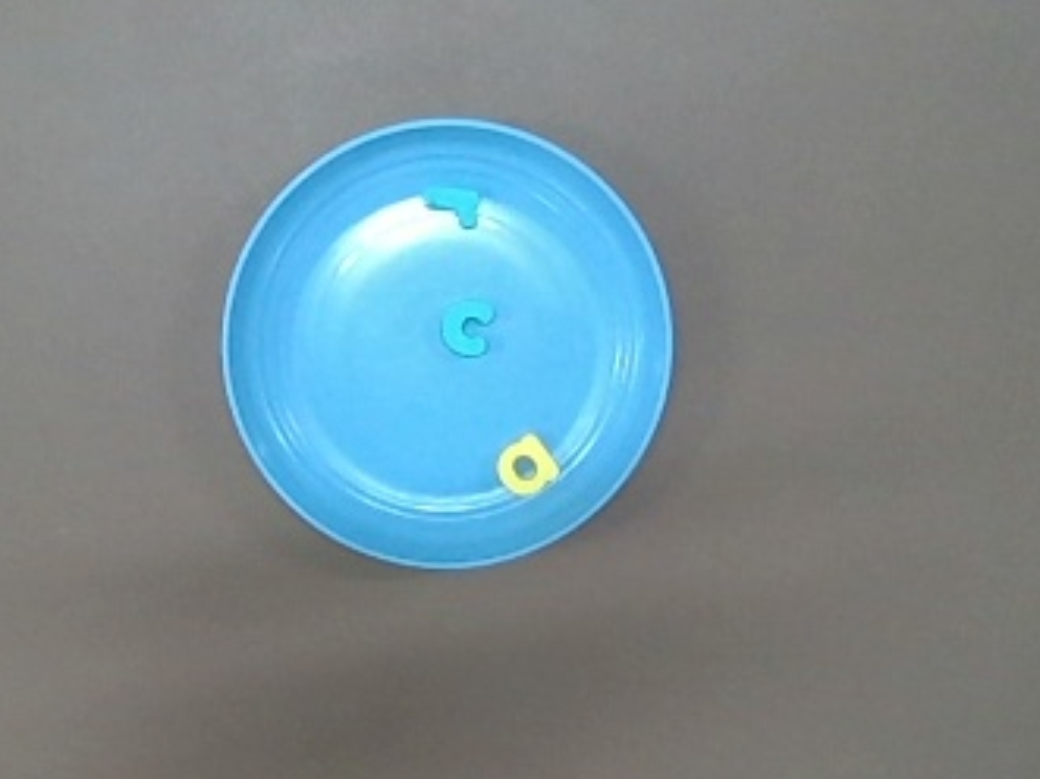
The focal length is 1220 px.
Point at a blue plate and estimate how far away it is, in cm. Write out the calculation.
Position in the image: (350, 391)
Edge pixels: (224, 343), (673, 343)
Span in the image = 673 - 224 = 449 px
Actual span: about 19.8 cm
Distance from the camera = focal length * actual span / span in the image = 1220 * 19.8 / 449 = 53.8 cm
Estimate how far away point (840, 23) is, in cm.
53.0
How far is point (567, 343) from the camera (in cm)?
55.1
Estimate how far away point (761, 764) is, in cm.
59.2
